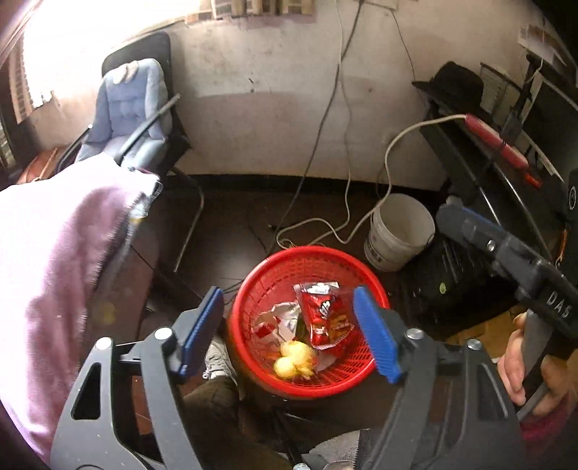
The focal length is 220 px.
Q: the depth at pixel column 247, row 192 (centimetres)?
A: 118.3
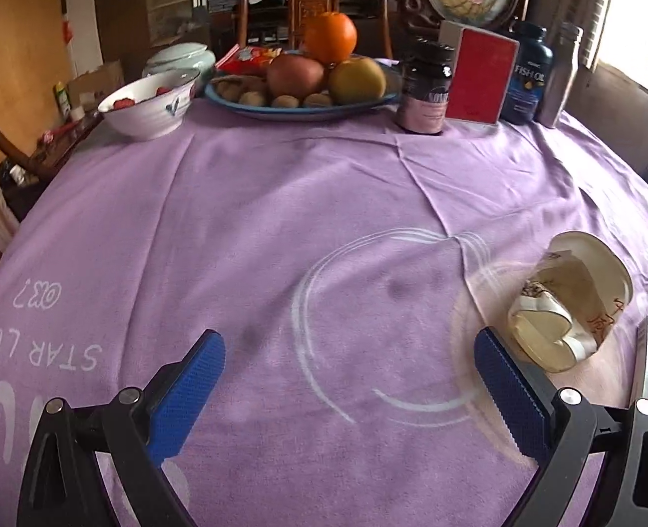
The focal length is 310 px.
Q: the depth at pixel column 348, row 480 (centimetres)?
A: 12.2
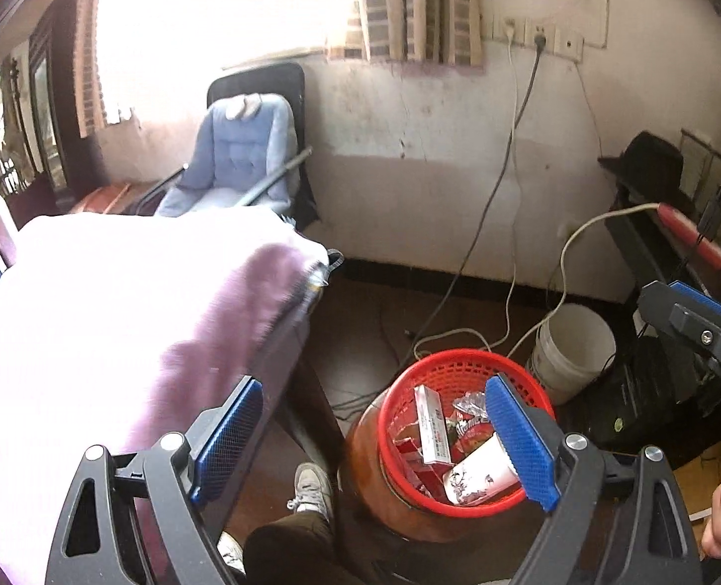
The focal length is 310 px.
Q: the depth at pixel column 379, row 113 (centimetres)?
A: 80.5
